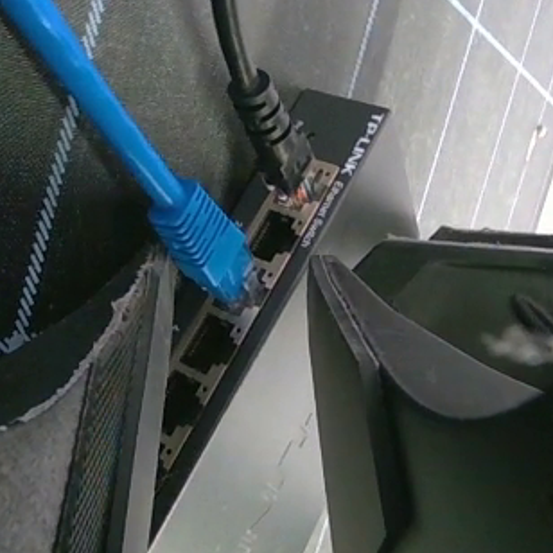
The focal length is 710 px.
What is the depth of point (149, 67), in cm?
13.4
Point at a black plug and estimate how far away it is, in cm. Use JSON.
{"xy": [280, 146], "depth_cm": 15.5}
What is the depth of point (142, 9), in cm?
12.8
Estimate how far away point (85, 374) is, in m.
0.085
